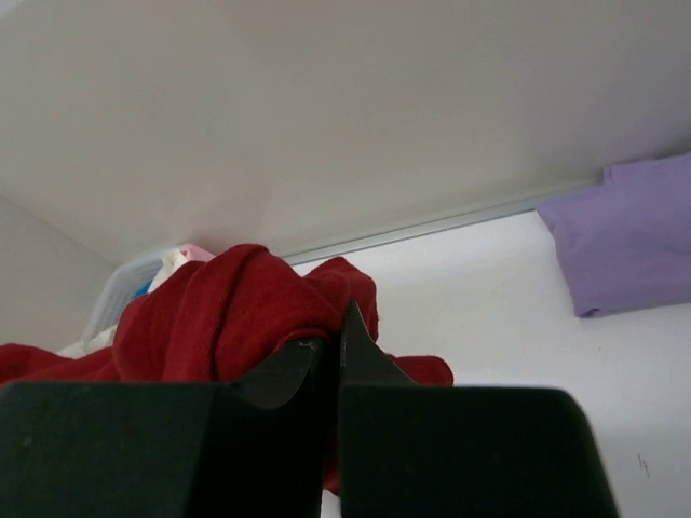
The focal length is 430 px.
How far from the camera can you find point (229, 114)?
0.592m

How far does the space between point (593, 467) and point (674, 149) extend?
72.7 cm

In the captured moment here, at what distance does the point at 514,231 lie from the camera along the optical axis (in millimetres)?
655

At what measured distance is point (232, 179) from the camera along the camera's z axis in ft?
2.303

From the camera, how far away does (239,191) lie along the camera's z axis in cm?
72.5

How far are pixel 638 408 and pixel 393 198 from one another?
44.2 cm

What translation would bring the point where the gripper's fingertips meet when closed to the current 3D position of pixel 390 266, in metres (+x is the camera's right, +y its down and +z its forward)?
(0.066, -0.002, 0.581)

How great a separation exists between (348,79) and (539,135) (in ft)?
0.907

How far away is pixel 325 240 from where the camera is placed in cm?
82.5

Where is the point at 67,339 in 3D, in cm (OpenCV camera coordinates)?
(-57.5, 16.7, 83.7)

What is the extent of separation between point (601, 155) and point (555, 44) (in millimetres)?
208

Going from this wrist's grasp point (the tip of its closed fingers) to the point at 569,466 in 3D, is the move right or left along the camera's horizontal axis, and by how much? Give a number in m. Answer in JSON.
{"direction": "right", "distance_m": 0.021}

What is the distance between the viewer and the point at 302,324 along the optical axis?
115 millimetres

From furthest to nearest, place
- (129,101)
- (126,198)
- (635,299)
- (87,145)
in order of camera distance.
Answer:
(126,198), (87,145), (129,101), (635,299)

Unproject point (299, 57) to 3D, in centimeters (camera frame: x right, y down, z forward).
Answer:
(-6.8, -24.2, 51.4)

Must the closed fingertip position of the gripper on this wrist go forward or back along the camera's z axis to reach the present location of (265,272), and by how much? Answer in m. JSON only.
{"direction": "back", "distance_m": 0.021}

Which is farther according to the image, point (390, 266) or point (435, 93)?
point (390, 266)

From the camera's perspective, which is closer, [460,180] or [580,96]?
[580,96]

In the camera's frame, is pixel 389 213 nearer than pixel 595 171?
No

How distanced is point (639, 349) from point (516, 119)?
0.324 meters

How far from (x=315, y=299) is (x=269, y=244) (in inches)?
29.49

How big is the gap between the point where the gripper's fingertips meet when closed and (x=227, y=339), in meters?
0.044

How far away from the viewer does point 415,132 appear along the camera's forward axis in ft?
1.958

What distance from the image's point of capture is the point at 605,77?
0.507 metres

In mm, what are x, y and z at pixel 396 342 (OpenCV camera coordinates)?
(63, 131, 642)

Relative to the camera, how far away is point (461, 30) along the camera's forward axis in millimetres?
473

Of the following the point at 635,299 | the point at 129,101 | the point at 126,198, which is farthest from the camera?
the point at 126,198
